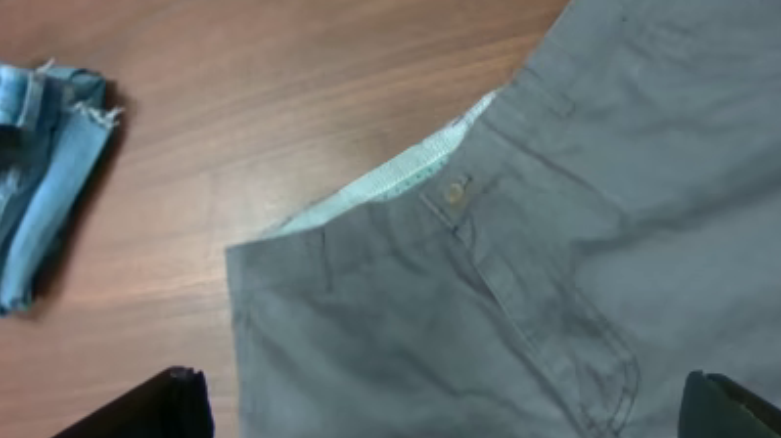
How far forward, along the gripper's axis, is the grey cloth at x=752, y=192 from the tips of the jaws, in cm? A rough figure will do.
26
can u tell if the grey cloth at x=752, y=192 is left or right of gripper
right
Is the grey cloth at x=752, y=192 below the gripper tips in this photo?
no
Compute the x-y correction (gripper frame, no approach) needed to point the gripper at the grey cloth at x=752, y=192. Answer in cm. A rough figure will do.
right: 18 / down: 9
